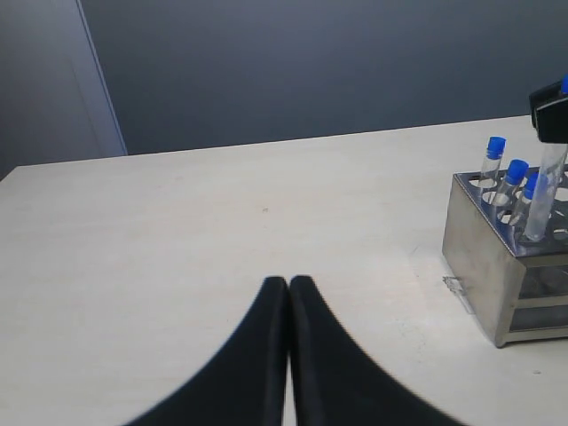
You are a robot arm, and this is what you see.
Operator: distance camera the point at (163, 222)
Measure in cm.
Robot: 54.5 centimeters
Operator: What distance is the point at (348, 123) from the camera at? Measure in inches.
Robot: 41.3 inches
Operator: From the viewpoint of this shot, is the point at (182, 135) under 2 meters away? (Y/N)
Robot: Y
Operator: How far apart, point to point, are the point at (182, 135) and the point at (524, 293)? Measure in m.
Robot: 0.871 meters
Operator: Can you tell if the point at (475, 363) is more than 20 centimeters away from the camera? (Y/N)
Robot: Y
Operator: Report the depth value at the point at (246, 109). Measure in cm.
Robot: 102.2 centimeters
